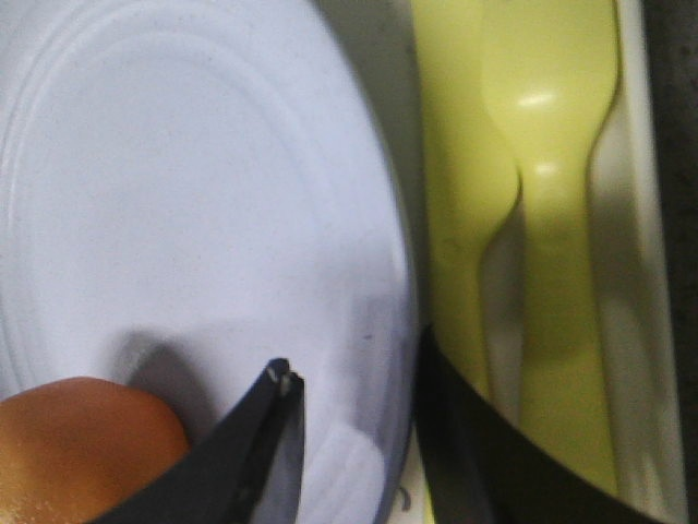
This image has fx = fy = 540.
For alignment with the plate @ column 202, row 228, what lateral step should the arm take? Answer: 4.8 cm to the left.
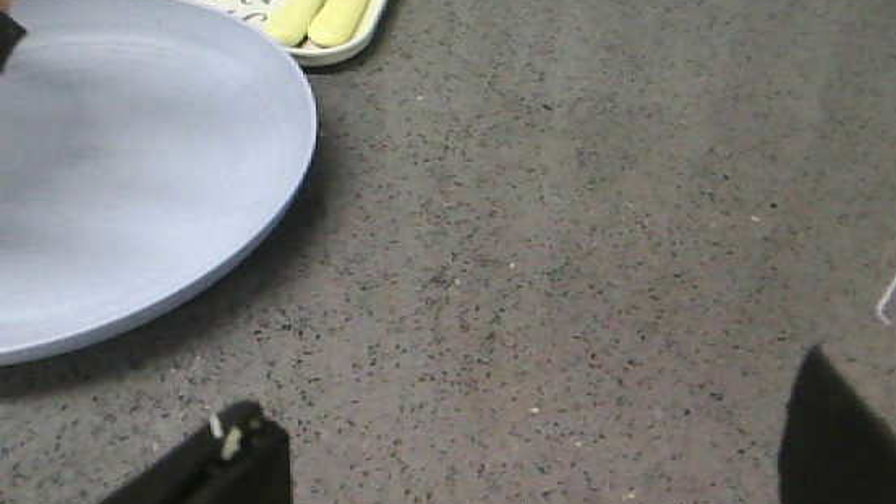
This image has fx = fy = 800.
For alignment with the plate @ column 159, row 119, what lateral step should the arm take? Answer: 17.5 cm to the left.
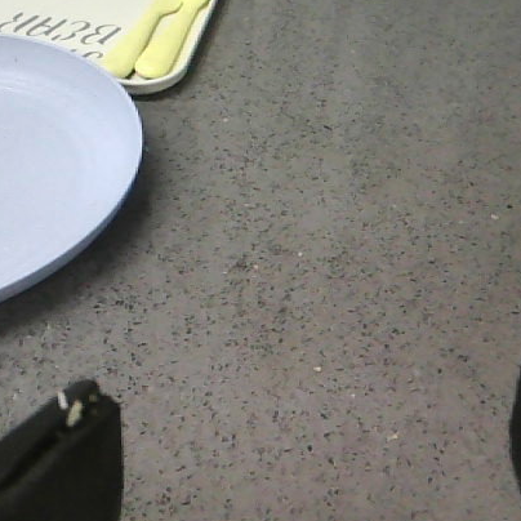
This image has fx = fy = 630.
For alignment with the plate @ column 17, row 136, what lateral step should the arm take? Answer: 17.3 cm to the left.
